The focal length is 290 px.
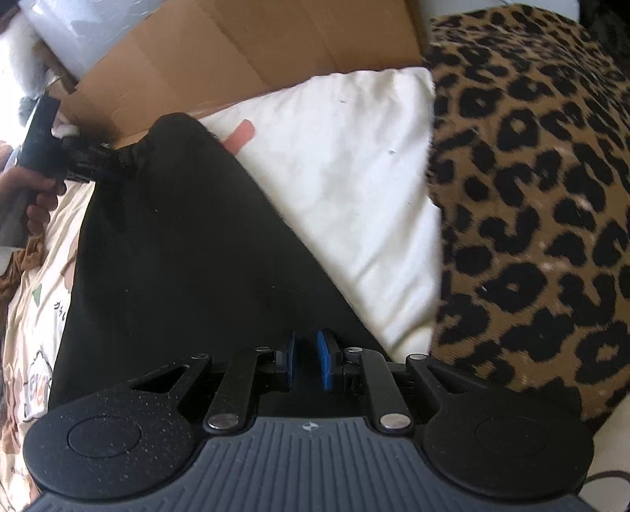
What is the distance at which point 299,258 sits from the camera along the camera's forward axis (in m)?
0.179

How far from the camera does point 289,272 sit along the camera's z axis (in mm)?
177

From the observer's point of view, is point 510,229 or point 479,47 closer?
point 510,229

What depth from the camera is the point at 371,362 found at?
0.090 metres

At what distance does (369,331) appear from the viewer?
0.160 metres

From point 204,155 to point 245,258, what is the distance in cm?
12.7

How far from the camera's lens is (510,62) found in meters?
0.112

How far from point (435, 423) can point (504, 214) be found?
9.9 cm

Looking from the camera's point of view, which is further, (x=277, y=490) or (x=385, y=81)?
(x=385, y=81)

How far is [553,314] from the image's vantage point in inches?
3.67

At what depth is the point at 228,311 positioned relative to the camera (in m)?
0.182

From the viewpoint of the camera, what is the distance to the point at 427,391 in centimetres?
7.0

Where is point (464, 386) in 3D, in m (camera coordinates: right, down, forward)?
(0.044, 0.035, 0.072)

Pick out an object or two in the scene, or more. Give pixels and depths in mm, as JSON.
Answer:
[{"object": "leopard-print blanket", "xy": [532, 197], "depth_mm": 100}]

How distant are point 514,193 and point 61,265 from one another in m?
0.618

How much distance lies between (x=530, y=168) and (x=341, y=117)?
7.82 inches

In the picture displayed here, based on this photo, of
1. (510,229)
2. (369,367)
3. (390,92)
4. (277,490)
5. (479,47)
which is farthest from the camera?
(390,92)

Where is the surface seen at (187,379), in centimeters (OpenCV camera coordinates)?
(-3.5, 3.1, 7.2)
